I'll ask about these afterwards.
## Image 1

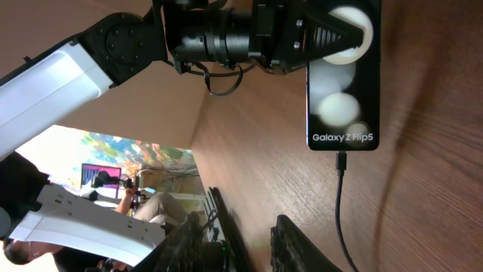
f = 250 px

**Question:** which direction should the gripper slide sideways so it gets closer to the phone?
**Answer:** right

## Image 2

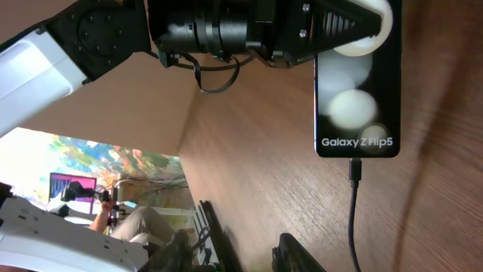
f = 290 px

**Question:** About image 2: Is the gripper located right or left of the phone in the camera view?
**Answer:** left

